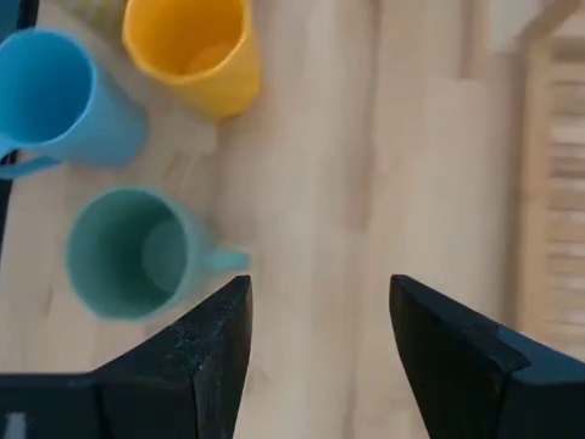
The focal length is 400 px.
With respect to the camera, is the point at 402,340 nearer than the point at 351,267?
Yes

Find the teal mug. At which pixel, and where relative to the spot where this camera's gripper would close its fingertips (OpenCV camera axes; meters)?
(134, 255), offset (-0.137, 0.010, 0.211)

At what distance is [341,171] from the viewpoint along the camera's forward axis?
33.0 cm

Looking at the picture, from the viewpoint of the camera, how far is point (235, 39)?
33.9 centimetres

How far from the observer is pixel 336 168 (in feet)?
1.084

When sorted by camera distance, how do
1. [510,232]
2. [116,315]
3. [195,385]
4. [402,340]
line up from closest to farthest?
[195,385] < [402,340] < [116,315] < [510,232]

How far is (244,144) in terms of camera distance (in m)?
0.337

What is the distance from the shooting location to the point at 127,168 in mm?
341

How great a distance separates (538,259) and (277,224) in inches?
7.98

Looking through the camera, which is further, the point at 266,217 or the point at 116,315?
the point at 266,217

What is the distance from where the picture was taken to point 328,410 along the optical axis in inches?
12.19

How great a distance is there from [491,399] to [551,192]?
0.297 meters

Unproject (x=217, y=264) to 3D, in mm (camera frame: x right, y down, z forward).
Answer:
(-56, 33, 293)

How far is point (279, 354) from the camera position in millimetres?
316

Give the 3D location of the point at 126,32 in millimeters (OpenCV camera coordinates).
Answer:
(-106, -119, 250)

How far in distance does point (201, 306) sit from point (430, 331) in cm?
4.8

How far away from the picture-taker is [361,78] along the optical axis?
0.338 metres

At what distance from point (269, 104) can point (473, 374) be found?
30.3 centimetres
